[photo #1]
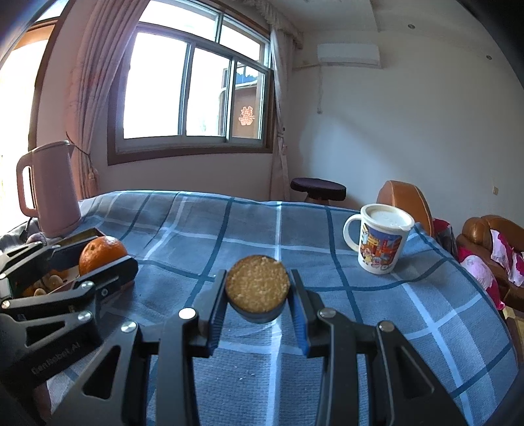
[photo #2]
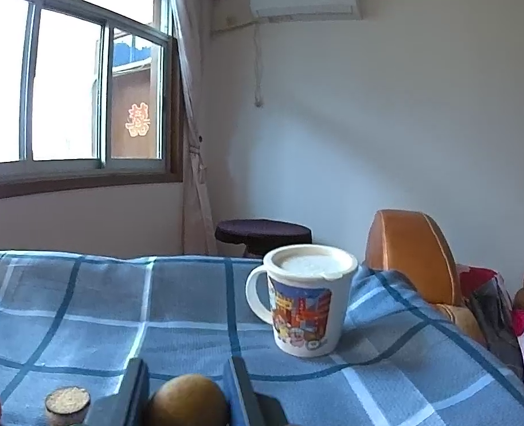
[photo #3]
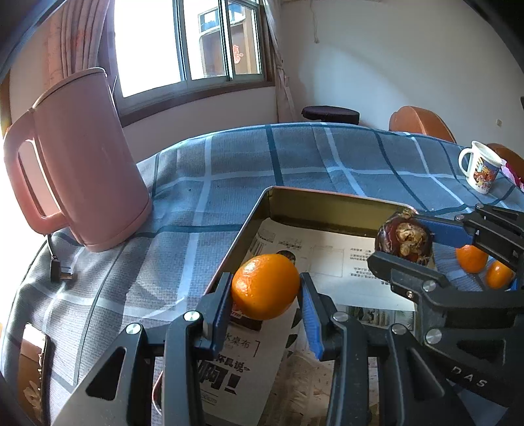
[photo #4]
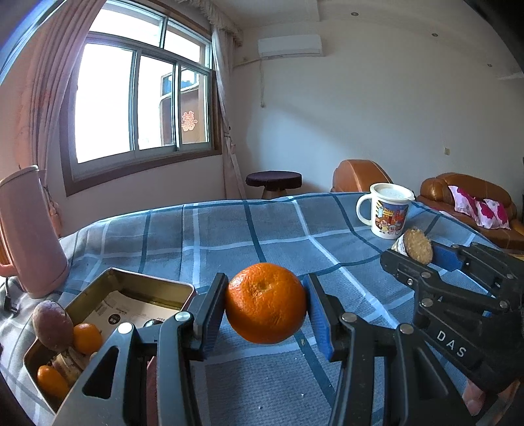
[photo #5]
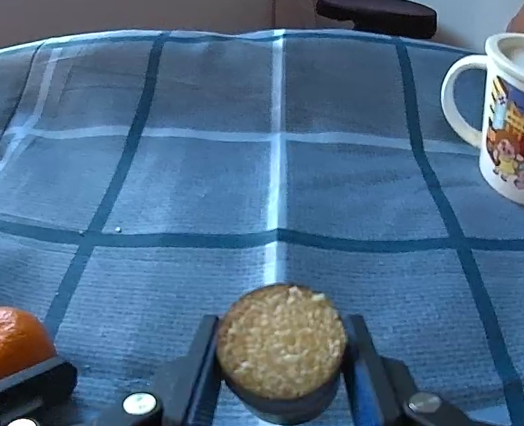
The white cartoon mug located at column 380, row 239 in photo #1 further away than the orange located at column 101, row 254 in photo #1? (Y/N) Y.
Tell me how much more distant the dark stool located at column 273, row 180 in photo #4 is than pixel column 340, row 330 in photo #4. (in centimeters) 195.7
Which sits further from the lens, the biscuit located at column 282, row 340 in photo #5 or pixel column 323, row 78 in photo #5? pixel column 323, row 78 in photo #5
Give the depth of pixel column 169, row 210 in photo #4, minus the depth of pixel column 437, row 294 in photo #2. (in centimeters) -65.0
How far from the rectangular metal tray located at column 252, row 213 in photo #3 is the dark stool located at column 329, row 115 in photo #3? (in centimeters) 199.2
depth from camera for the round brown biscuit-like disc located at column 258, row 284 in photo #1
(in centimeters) 10.0
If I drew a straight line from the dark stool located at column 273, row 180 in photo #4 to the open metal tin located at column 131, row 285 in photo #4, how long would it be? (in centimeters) 191.0
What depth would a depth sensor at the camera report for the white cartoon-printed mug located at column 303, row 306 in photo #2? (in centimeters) 32.8
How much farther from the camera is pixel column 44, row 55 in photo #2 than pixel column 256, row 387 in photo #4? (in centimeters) 129.5
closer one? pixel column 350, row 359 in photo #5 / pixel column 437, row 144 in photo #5 pixel column 350, row 359 in photo #5
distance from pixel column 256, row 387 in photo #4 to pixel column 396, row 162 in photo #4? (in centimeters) 270.4
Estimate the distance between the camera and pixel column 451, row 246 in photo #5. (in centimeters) 20.6
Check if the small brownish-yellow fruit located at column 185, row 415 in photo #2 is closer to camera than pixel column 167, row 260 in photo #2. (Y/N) Y.
